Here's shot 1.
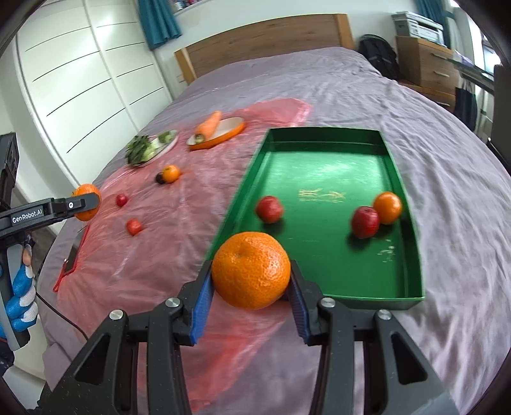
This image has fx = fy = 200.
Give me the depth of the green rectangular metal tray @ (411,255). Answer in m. around 0.15 m
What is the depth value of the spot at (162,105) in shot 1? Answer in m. around 1.59 m
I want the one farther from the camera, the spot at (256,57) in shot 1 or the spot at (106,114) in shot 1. the spot at (256,57) in shot 1
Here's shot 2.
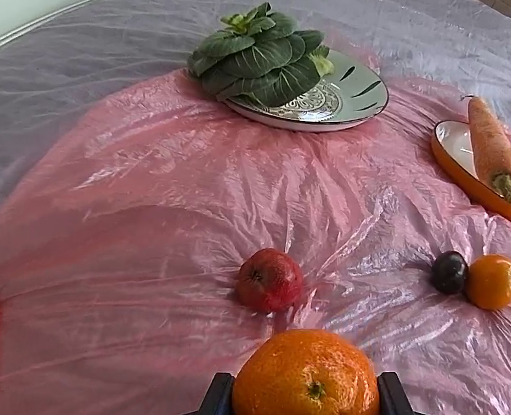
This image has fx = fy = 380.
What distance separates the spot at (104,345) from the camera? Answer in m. around 0.16 m
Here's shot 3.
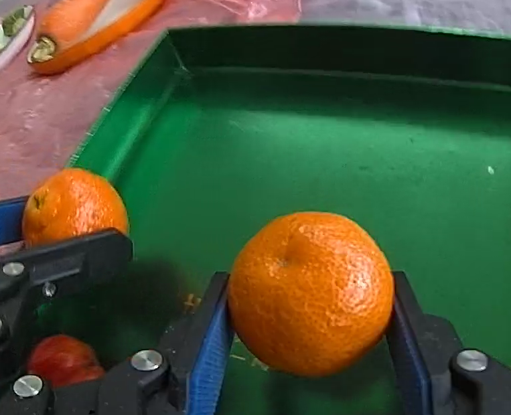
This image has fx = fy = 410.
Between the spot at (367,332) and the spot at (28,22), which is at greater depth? the spot at (28,22)
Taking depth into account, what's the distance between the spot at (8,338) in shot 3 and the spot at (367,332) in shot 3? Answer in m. around 0.09 m
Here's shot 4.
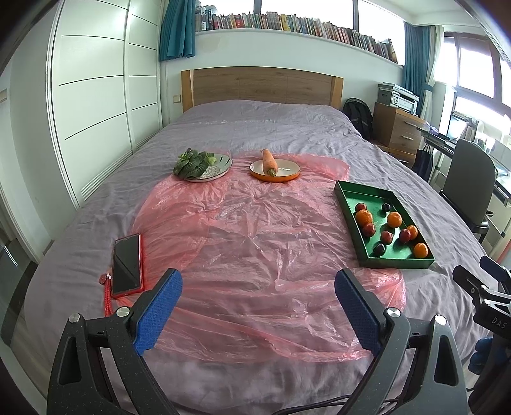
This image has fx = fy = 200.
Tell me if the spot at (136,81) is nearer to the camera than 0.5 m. nope
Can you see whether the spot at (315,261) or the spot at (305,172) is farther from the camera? the spot at (305,172)
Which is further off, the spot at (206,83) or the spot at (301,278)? the spot at (206,83)
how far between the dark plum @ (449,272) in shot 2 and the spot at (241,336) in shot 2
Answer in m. around 0.14 m
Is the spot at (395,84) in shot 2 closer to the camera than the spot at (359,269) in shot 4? nope
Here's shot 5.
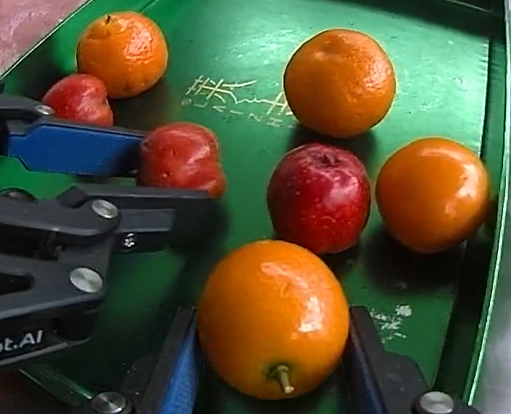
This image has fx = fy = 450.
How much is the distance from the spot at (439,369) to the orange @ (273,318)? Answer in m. around 0.06 m
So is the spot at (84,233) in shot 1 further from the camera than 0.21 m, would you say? yep
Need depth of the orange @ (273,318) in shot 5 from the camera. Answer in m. around 0.10 m
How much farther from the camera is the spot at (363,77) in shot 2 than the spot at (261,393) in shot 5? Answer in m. 0.31 m
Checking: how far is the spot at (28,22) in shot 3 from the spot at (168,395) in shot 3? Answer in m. around 0.57 m
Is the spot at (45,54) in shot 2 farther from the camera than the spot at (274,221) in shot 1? yep
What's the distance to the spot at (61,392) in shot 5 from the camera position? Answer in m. around 0.10 m
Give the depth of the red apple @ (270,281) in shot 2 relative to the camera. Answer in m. around 0.18 m
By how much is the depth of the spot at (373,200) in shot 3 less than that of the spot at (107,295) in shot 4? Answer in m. 0.10 m
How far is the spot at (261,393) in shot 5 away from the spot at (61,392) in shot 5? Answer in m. around 0.05 m
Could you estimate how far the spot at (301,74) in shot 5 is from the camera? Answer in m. around 0.16 m
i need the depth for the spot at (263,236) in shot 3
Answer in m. around 0.11 m
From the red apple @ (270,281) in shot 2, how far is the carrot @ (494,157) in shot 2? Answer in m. around 0.27 m
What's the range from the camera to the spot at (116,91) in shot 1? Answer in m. around 1.03 m
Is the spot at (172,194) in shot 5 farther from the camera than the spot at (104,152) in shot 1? nope
